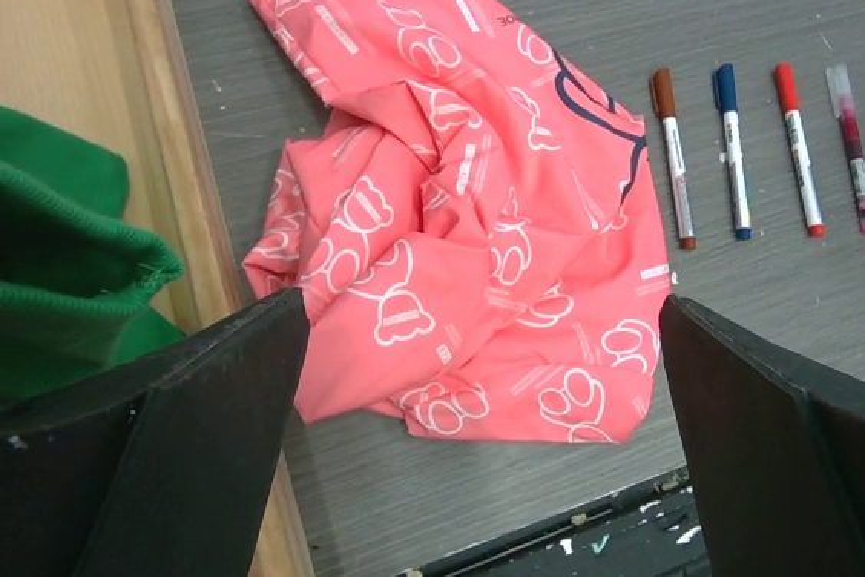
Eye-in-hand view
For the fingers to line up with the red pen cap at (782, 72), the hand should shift 231 mm to the right.
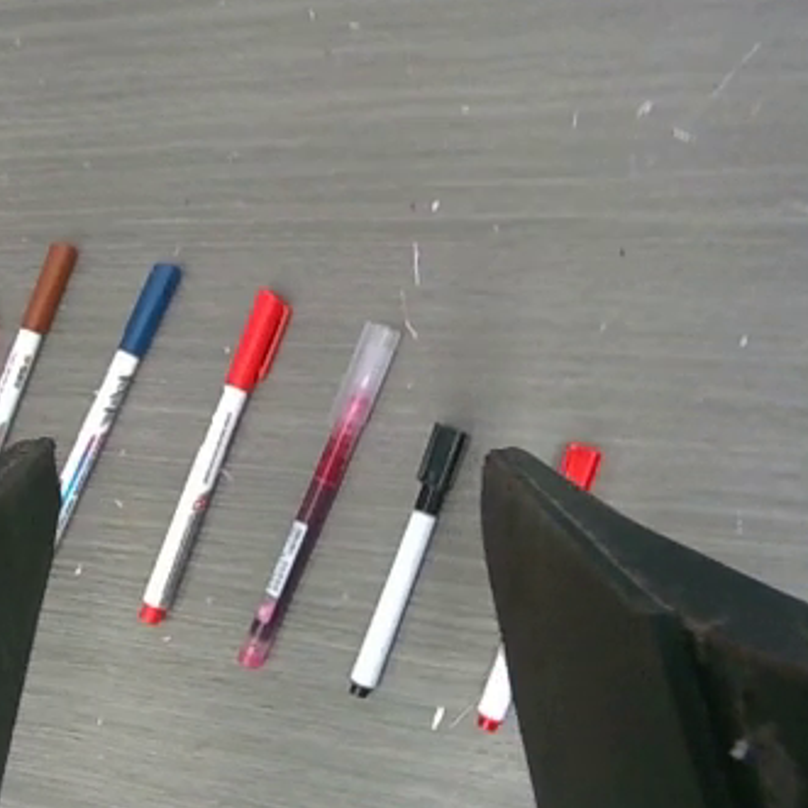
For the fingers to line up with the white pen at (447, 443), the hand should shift 64 mm to the right.
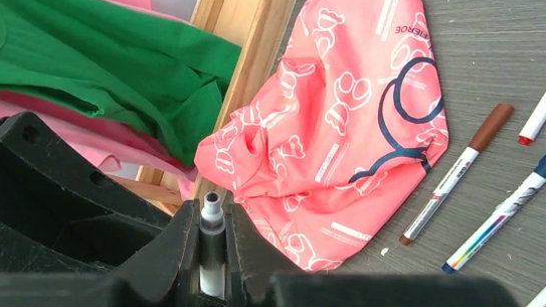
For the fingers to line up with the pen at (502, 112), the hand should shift 227 mm to the right.
